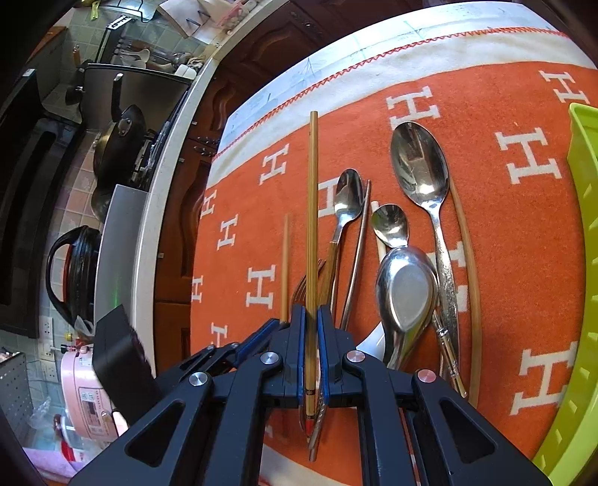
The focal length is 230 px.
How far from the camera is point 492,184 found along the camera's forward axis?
4.44 inches

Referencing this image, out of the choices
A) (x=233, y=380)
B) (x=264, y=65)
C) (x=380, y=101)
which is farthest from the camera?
(x=264, y=65)

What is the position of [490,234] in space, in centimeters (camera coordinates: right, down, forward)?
(11.5, -1.4, 11.2)

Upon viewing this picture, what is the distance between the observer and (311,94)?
0.252 m

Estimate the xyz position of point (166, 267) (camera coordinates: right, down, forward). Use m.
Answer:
(-0.293, 0.023, 0.411)

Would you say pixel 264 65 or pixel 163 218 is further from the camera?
pixel 264 65

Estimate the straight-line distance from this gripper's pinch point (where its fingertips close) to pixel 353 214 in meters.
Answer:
0.092

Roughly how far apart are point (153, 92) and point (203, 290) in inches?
32.34

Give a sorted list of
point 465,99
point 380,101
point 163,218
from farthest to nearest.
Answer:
point 163,218 > point 380,101 > point 465,99

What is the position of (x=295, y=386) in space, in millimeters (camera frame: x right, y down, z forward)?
(-5, 44, 69)

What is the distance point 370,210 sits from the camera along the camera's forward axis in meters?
0.173

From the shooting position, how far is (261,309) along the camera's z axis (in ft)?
0.775

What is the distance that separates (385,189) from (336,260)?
0.224 feet

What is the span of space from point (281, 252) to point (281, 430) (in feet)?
0.617

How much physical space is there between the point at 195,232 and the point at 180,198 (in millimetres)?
88

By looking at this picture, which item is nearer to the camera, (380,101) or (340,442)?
(340,442)

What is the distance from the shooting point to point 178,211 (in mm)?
449

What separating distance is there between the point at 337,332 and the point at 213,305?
0.257 metres

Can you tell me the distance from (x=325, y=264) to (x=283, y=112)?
0.237 m

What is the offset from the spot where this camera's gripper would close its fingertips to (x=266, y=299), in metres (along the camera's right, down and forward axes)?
(-0.044, 0.008, 0.103)

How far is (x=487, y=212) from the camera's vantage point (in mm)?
115

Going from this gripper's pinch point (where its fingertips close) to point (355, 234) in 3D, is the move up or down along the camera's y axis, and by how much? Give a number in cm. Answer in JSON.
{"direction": "up", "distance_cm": 5.3}

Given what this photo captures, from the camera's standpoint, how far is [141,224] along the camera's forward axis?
406 millimetres

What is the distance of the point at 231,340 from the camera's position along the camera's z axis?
0.865 ft

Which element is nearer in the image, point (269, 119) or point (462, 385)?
point (462, 385)

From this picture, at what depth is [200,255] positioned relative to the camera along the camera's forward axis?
358 millimetres

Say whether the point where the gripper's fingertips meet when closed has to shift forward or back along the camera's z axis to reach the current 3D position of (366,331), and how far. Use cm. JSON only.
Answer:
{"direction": "forward", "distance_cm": 2.9}
